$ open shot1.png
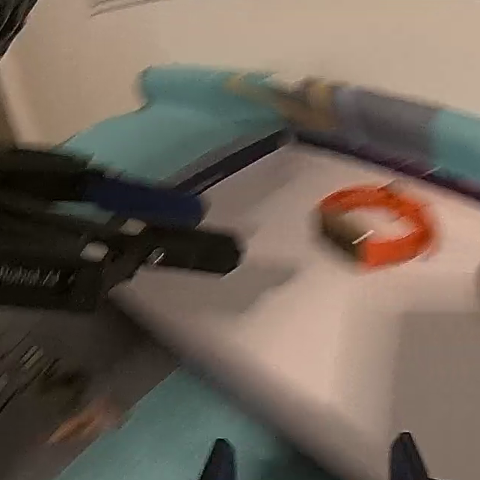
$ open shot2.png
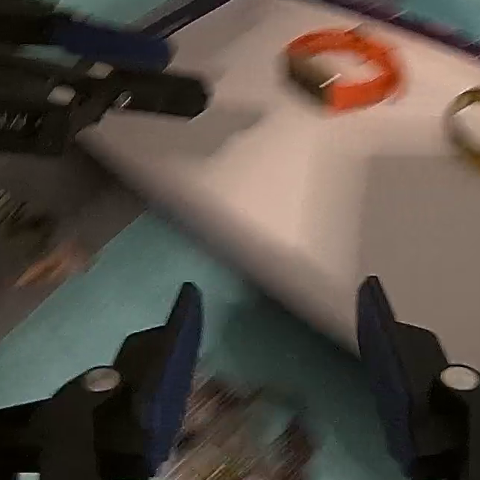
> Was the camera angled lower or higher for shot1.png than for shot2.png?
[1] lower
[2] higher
2
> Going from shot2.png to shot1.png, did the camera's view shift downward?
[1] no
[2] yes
1
